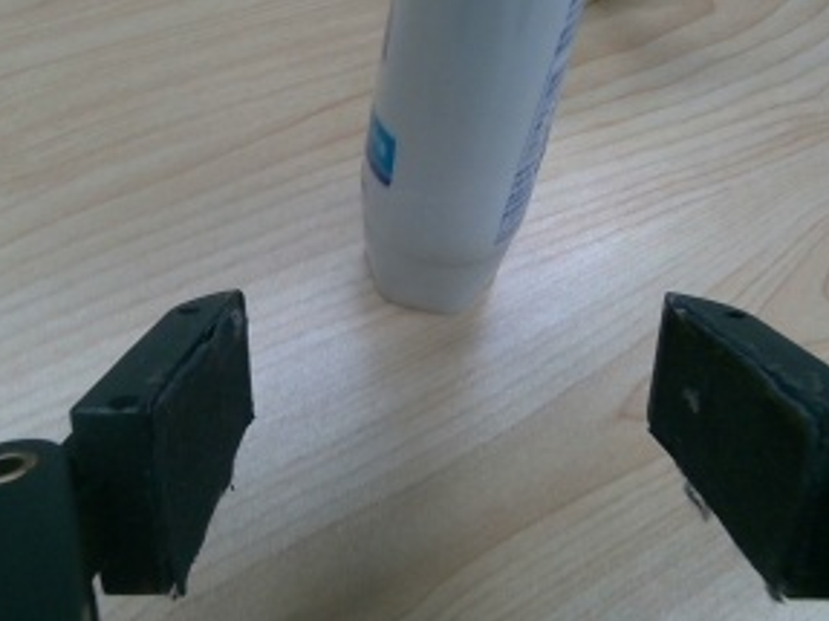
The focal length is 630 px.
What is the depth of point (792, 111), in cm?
21.7
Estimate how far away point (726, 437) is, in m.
0.081
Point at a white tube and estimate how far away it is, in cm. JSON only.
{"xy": [489, 4], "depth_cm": 9.7}
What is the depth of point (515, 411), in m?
0.151
